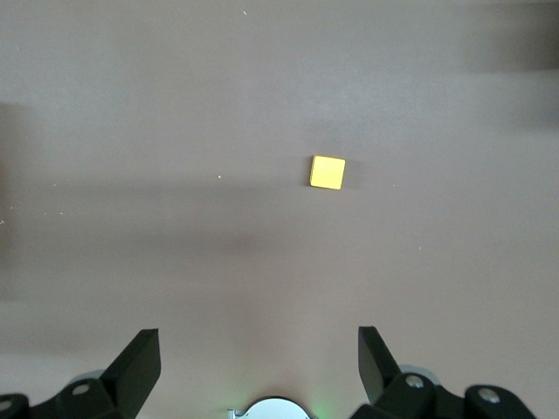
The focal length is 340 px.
Test: the small bright-yellow cube width greater than 7cm? Reply YES or NO. NO.
Depth of the small bright-yellow cube from the viewer? Roughly 55.0cm.
